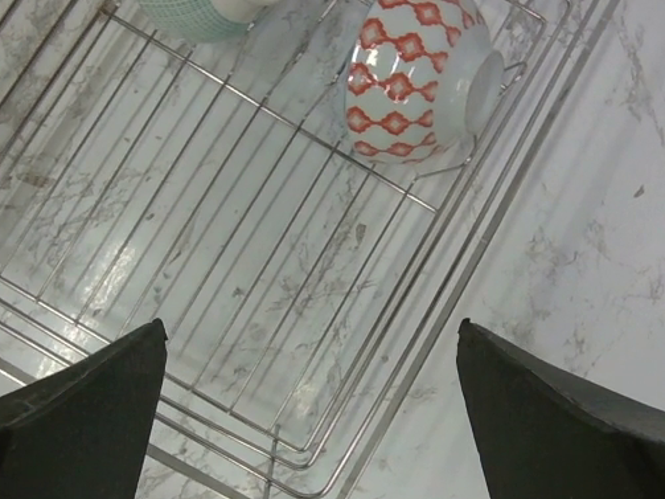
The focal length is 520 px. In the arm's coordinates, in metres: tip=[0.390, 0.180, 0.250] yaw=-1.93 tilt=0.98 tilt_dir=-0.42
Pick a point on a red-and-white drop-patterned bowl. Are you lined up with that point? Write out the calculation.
Red-and-white drop-patterned bowl: pixel (426, 72)
Going straight down, the gripper lands at: (284, 329)
Gap right in the picture ≈ 0.072 m
Gap up in the picture ≈ 0.135 m
Picture right, in the arm's axes = (cos(yaw), sin(yaw)) = (cos(-1.93), sin(-1.93)) = (-0.352, -0.936)
Picture up, in the arm's axes = (-sin(yaw), cos(yaw)) = (0.936, -0.352)
Move = gap right × picture right + gap up × picture up = 0.072 × (-0.352, -0.936) + 0.135 × (0.936, -0.352) = (0.101, -0.115) m
Goal = tip + move = (0.390, 0.180) + (0.101, -0.115) = (0.491, 0.065) m
Distance to move = √(0.101² + (-0.115)²) = 0.153 m
Lined up (within 0.02 m)? 0.153 ≥ 0.02, so no
